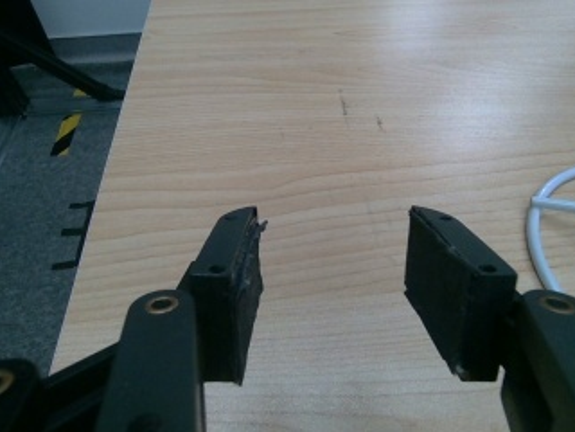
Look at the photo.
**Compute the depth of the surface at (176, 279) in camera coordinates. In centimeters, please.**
Approximately 18.0 cm

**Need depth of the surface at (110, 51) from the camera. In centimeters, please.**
Approximately 126.4 cm

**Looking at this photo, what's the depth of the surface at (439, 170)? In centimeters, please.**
Approximately 22.1 cm

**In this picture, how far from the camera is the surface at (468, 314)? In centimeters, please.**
Approximately 7.3 cm

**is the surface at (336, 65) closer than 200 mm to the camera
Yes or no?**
No

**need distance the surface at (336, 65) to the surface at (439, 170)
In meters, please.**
Approximately 0.120 m

